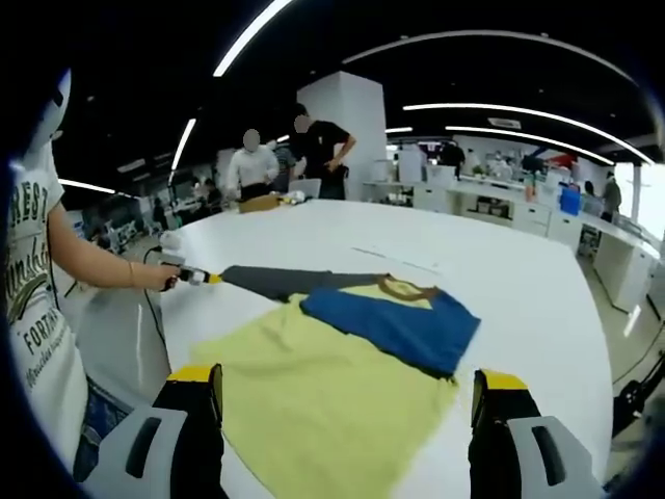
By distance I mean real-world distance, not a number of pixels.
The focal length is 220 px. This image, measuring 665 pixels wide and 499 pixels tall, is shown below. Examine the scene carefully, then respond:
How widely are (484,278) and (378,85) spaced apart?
3878mm

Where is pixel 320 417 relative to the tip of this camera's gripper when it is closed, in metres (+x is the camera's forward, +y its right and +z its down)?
(0.087, -0.038, 0.121)

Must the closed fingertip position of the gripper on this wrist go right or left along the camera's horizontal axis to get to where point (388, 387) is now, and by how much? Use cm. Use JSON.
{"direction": "right", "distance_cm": 4.5}

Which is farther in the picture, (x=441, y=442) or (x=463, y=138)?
(x=463, y=138)

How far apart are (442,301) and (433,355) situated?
0.453 feet

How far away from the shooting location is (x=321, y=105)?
103.83 inches

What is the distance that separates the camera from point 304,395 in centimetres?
24.4

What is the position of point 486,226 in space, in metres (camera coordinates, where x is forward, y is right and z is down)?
(0.824, 0.640, -0.184)

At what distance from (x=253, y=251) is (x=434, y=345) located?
660 mm

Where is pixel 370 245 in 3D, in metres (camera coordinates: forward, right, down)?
(0.682, 0.084, -0.067)

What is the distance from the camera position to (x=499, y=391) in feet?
0.22

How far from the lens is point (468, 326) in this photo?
12.60 inches

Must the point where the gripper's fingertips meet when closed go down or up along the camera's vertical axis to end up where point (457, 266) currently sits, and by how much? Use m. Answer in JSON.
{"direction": "up", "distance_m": 0.057}

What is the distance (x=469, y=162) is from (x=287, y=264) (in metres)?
6.12

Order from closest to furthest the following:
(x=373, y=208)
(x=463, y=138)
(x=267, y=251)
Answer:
(x=267, y=251) < (x=373, y=208) < (x=463, y=138)

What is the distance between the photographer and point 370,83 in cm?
263.6

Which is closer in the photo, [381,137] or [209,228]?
[209,228]

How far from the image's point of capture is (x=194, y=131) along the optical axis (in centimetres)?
341.7

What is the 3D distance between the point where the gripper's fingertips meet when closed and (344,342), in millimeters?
207

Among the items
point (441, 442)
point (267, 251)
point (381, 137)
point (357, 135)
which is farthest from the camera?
point (381, 137)

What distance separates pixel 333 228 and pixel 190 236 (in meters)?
0.92

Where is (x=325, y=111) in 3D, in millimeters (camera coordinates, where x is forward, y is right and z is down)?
(2641, -262, -2284)

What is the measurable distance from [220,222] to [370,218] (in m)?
1.00

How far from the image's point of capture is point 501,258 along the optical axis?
0.54m

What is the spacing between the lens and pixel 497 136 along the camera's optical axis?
4.24m

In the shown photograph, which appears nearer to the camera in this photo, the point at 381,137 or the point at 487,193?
the point at 487,193

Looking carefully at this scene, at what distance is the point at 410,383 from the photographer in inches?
9.73
